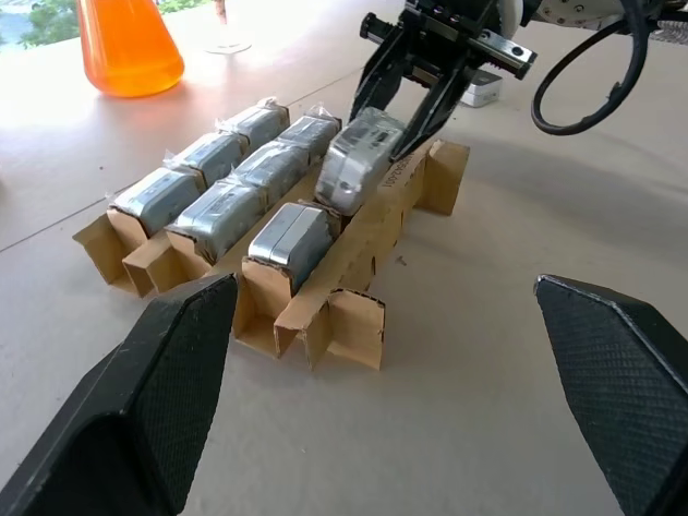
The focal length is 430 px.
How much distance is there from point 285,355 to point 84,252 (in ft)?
0.500

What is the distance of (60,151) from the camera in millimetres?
360

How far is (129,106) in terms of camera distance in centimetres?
42.6

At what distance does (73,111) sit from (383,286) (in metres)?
0.375

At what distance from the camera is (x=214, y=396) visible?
0.085 m

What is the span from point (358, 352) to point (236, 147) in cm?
15.9

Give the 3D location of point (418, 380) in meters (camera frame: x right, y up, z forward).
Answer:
(0.034, -0.056, 0.195)

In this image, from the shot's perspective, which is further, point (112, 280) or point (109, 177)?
point (109, 177)

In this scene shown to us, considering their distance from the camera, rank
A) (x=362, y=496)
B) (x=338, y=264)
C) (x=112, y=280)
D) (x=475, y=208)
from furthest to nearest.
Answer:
(x=475, y=208) → (x=112, y=280) → (x=338, y=264) → (x=362, y=496)

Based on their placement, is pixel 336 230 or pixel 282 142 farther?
pixel 282 142

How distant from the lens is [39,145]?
367 millimetres

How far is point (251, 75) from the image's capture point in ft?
1.565

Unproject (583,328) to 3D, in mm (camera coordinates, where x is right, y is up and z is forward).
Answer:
(45, -13, 79)

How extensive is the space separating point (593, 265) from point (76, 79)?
0.548 metres

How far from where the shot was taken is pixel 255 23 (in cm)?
62.9

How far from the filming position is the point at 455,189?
0.276 meters

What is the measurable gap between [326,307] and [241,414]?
0.059 m

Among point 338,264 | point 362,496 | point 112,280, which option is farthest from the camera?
point 112,280

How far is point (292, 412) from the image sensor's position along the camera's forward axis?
184 millimetres

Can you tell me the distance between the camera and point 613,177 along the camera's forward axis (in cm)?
32.2

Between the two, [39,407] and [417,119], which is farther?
[417,119]

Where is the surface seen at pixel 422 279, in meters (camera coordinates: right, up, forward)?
(0.045, -0.013, 0.244)

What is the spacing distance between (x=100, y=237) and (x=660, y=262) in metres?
0.322
